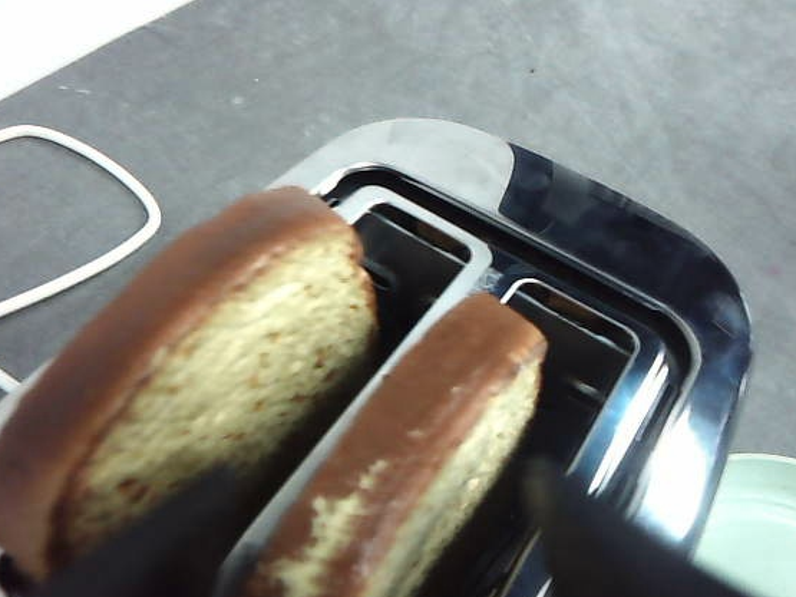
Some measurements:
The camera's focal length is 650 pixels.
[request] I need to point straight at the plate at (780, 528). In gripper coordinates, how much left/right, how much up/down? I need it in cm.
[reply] Shift 21.0 cm to the right and 15.5 cm down.
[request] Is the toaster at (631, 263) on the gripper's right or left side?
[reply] Right, judging by the image.
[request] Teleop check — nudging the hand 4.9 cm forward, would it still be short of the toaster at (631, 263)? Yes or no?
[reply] Yes.
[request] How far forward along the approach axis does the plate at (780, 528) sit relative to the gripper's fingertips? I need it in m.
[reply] 0.183 m along the approach axis.
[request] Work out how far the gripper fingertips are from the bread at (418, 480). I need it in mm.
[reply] I'd put it at 16 mm.
